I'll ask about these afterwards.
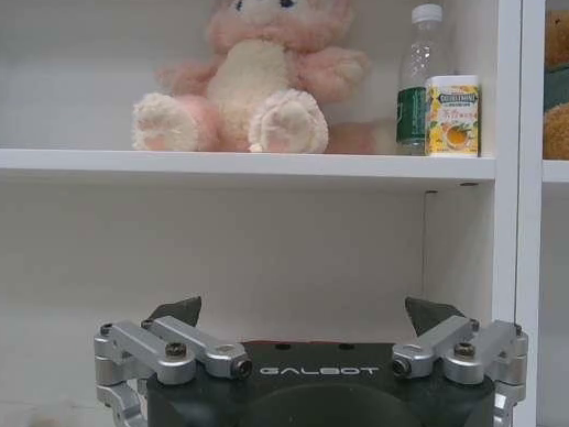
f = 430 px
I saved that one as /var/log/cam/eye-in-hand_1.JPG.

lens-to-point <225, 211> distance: 611 millimeters
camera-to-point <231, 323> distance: 612 millimeters
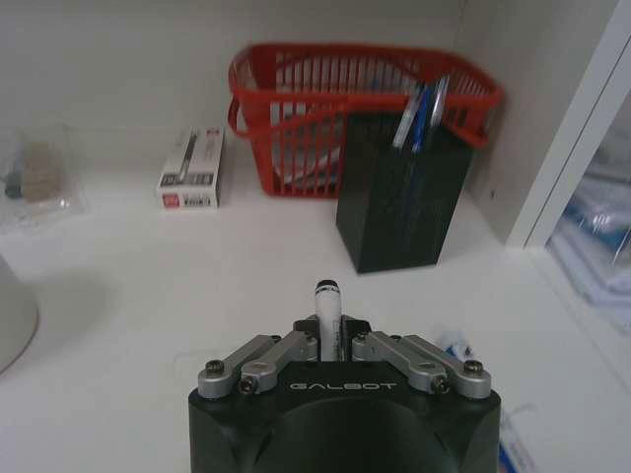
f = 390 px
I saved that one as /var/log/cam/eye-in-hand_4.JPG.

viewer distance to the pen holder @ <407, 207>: 281 millimeters
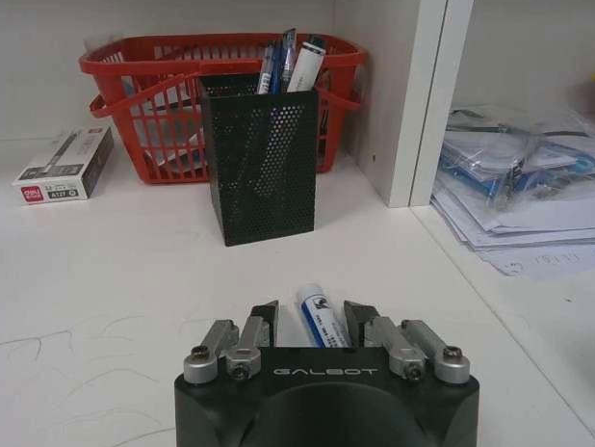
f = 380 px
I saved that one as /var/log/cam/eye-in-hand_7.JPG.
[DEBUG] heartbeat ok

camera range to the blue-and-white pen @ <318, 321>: 197 millimeters
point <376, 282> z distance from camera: 251 millimeters
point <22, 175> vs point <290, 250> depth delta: 56 millimeters
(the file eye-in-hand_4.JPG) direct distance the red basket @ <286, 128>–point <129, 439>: 248 millimeters
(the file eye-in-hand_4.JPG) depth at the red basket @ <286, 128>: 327 millimeters
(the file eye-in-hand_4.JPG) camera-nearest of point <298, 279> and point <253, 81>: point <298, 279>
